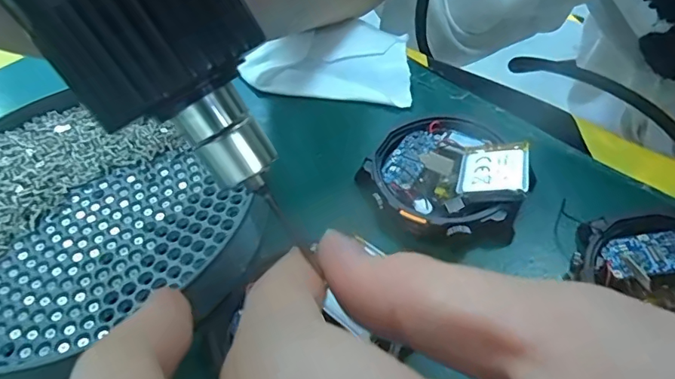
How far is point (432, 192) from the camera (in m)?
0.15
